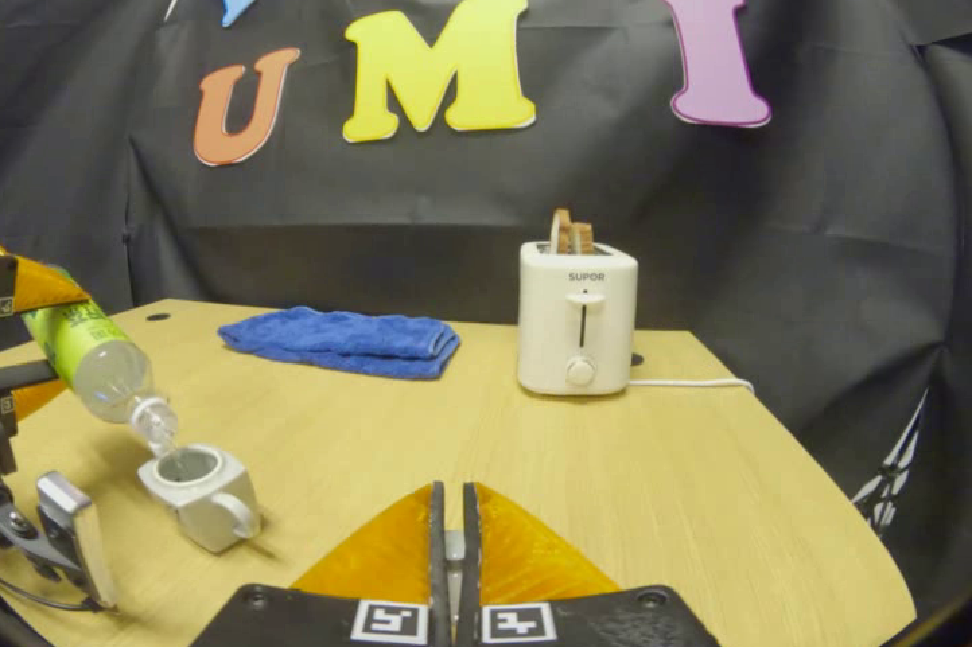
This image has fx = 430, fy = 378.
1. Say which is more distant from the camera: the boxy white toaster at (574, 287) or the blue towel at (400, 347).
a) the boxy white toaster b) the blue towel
b
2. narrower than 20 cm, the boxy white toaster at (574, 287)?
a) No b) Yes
b
